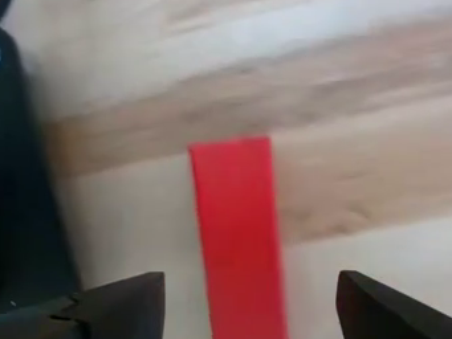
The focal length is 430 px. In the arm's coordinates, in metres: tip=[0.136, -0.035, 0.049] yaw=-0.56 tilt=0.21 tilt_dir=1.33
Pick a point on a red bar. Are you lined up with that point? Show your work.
Red bar: at (240, 252)
Spot straight below the gripper: (249, 247)
Offset right in the image: about -0.003 m
Offset up in the image: about -0.002 m
Image right, in the arm's axes = (cos(yaw), sin(yaw)) = (cos(-0.56), sin(-0.56)) = (0.847, -0.531)
Image up, in the arm's axes = (-sin(yaw), cos(yaw)) = (0.531, 0.847)
Move = offset right * image right + offset up * image up = -0.003 * (0.847, -0.531) + (-0.002) * (0.531, 0.847) = (-0.004, 0.000) m
Target = tip + move = (0.136, -0.035) + (-0.004, 0.000) = (0.132, -0.035) m
Distance to move = sqrt((-0.004)^2 + 0.000^2) = 0.004 m
Lined up (within 0.02 m)? 0.004 < 0.02, so yes
